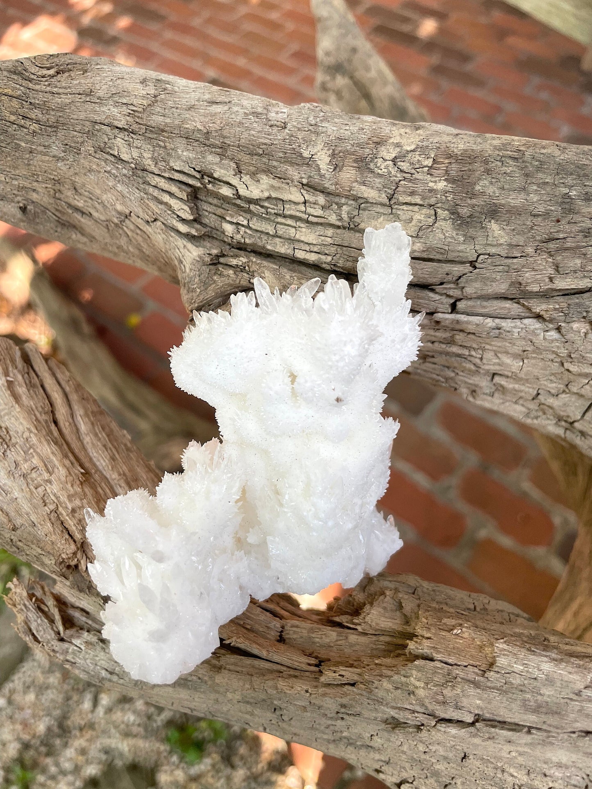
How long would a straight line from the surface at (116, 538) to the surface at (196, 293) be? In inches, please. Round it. roughly 3 inches
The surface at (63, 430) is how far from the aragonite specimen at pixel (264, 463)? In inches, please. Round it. That's roughly 3 inches.
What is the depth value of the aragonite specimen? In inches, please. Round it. About 9 inches.
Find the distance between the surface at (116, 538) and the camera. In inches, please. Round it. 9 inches, roughly.
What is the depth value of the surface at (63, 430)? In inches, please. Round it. I'd estimate 10 inches.
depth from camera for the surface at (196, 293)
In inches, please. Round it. The depth is 10 inches.
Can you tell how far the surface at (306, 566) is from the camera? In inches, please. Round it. 9 inches, roughly.
